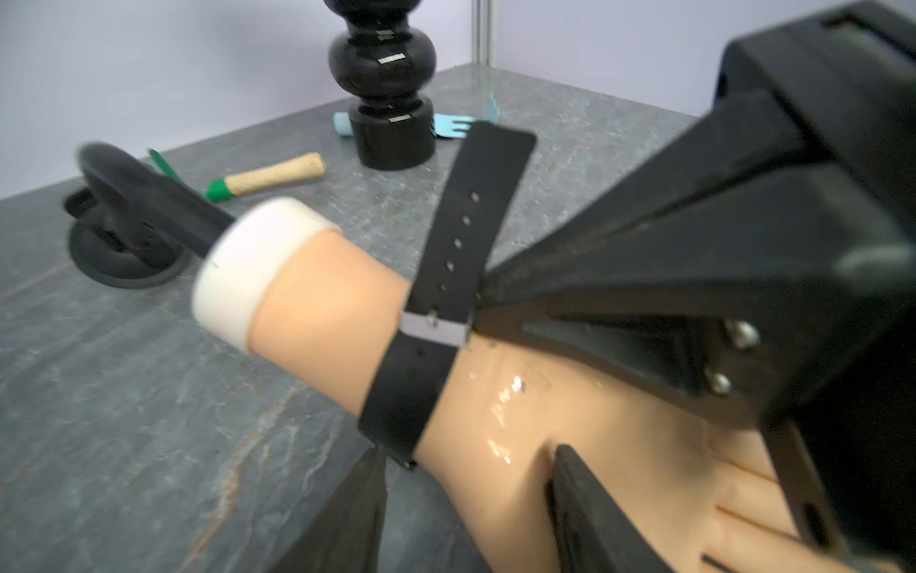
The move that takes the tool tip to the strap seen at (494,153), in its own frame, is 0.009 m right, 0.078 m up and 0.029 m forward.
